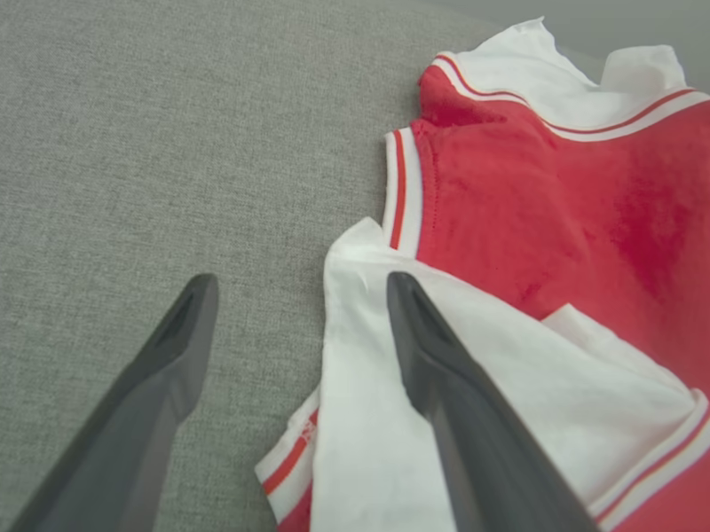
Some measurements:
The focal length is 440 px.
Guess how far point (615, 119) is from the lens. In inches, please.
approximately 10.5 inches
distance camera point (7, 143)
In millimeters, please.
approximately 147 millimeters
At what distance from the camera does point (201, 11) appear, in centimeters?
approximately 22.0 centimeters
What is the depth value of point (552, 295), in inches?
approximately 7.2 inches
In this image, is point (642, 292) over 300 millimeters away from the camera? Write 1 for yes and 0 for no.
0
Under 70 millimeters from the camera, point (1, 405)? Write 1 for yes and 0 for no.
0
